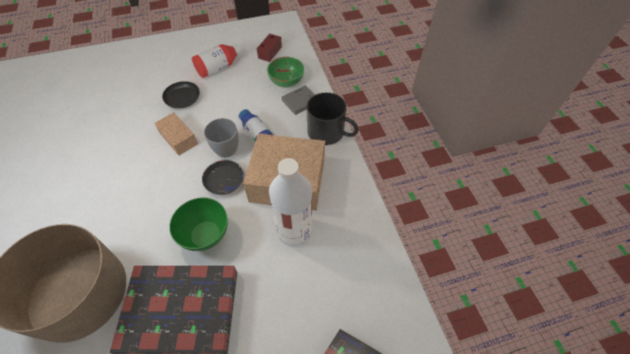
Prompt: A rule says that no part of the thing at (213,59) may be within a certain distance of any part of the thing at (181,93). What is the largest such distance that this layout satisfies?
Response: 3.0 cm

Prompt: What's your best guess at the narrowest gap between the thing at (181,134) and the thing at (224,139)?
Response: 3.4 cm

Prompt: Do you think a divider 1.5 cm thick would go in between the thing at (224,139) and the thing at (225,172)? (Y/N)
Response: N

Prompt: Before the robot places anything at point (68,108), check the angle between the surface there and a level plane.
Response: 0°

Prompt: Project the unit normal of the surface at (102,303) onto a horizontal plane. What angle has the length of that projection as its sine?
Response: 88°

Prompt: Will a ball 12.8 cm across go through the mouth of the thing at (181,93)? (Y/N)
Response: N

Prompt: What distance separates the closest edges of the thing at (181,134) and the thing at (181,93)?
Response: 3.4 cm

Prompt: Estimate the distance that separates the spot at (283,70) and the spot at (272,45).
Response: 7.4 cm

